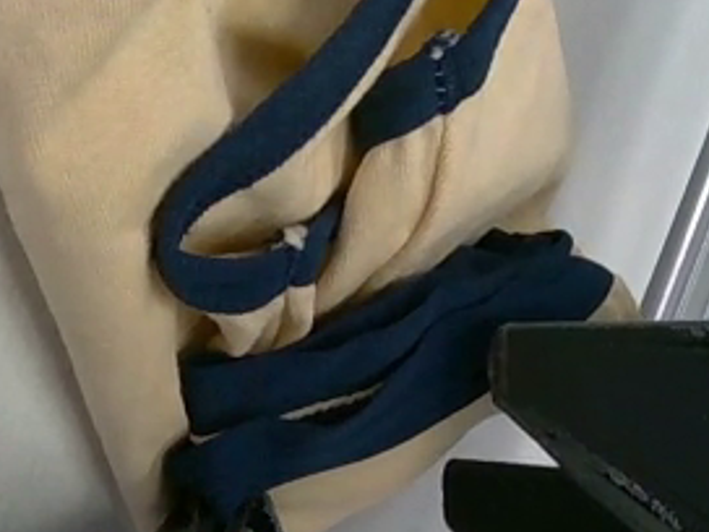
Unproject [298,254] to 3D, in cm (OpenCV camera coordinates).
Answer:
(-0.7, -0.1, 12.0)

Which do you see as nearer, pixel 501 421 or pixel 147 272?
pixel 147 272

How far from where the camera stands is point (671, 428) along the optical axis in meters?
0.132

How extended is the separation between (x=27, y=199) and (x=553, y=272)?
0.269 feet

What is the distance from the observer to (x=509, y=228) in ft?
0.528

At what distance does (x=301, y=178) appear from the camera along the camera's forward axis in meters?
0.115

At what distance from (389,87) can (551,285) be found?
48mm

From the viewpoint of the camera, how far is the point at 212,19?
0.339 feet

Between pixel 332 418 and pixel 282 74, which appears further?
pixel 332 418

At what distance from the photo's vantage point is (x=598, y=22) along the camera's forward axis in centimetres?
21.2

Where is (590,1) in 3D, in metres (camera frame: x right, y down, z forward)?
(0.046, -0.051, 0.205)

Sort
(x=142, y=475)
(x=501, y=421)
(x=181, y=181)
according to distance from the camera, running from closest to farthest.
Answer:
(x=181, y=181) → (x=142, y=475) → (x=501, y=421)

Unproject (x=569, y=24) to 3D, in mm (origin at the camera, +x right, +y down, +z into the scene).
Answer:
(41, -46, 201)

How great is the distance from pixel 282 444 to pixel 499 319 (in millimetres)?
38

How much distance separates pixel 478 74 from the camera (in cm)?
12.7

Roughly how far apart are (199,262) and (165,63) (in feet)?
0.072

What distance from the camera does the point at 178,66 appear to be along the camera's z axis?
0.099m

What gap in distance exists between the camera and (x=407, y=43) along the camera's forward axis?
0.124 metres

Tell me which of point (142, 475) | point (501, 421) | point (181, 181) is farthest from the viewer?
point (501, 421)

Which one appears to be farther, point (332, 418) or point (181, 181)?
point (332, 418)

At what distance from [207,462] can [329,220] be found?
0.034m

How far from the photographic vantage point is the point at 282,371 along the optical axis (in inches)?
5.05

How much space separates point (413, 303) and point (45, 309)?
5.0cm
